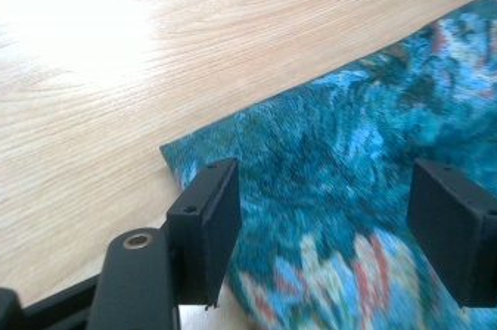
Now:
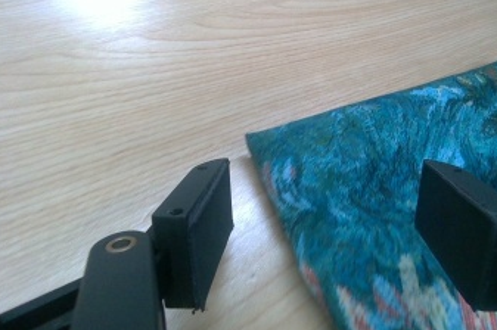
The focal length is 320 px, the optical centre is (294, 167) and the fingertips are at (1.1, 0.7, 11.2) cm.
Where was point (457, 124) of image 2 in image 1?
[369, 104]
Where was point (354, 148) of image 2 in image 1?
[255, 143]
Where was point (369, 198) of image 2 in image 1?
[281, 187]
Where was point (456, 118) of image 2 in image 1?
[365, 99]
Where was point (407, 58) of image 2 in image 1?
[332, 48]
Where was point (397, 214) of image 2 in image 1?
[311, 198]
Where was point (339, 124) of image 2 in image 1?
[241, 123]
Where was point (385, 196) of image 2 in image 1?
[299, 183]
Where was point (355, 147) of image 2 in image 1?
[255, 143]
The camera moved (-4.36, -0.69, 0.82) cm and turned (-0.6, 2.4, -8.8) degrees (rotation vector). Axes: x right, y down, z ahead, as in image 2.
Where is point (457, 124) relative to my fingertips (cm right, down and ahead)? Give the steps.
Same point in image 1: (369, 104)
Lens distortion: small
Without the rotation = (369, 104) rotated by (0.6, -2.4, 8.8) degrees = (364, 112)
Parallax in x = 364 - 457 = -93 px
Pixels from centre = 364 - 294 = 70 px
Depth = (focal length * move right - pixels from centre * move ahead) / parallax = (320 * (-4.36) - 70 * 0.82) / (-93) = (-1395.2 - 57.4) / (-93) = -1452.6 / (-93) = 15.6 cm
Right of the camera = (x - centre x) * depth / focal length = (457 - 294) * 15.6 / 320 = 7.9 cm
Down from the camera = (y - centre y) * depth / focal length = (124 - 167) * 15.6 / 320 = -2.1 cm
Offset = (right, down, depth) - fingertips = (7.9, -2.1, 15.6) - (1.1, 0.7, 11.2) = (6.8, -2.8, 4.4) cm
Would closing now pinch that exact spot? no
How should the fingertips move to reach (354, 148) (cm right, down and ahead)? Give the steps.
Same point in image 1: (255, 143)
Lens distortion: small
Without the rotation = (255, 143) rotated by (0.6, -2.4, 8.8) degrees = (246, 133)
Parallax in x = 246 - 354 = -108 px
Pixels from centre = 246 - 294 = -48 px
Depth = (focal length * move right - pixels from centre * move ahead) / parallax = (320 * (-4.36) - (-48) * 0.82) / (-108) = (-1395.2 - (-39.36)) / (-108) = -1355.84 / (-108) = 12.6 cm
Right of the camera = (x - centre x) * depth / focal length = (354 - 294) * 12.6 / 320 = 2.4 cm
Down from the camera = (y - centre y) * depth / focal length = (148 - 167) * 12.6 / 320 = -0.7 cm
Offset = (right, down, depth) - fingertips = (2.4, -0.7, 12.6) - (1.1, 0.7, 11.2) = (1.3, -1.4, 1.4) cm
Would closing now pinch that exact spot? no
